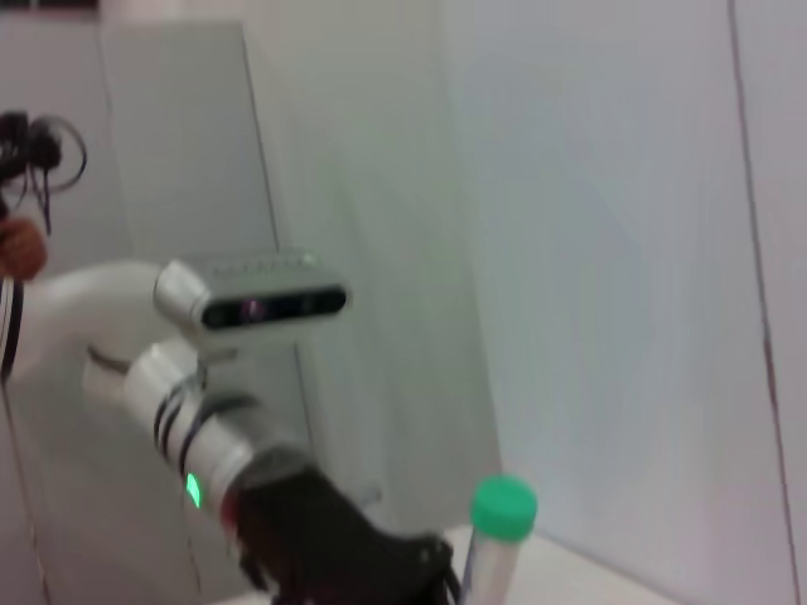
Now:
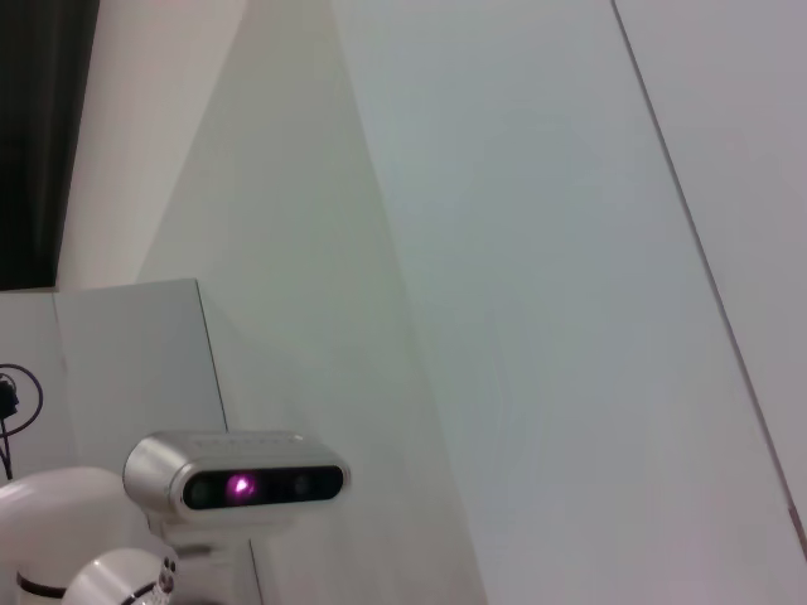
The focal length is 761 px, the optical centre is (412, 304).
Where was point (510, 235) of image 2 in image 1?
[553, 31]
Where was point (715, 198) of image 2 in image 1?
[760, 25]
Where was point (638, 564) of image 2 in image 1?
[621, 360]
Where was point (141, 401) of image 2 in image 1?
[184, 148]
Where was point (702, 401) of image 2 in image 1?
[706, 227]
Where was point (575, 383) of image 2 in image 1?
[593, 193]
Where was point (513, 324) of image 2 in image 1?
[543, 126]
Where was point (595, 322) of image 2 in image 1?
[621, 136]
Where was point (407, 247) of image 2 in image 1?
[450, 28]
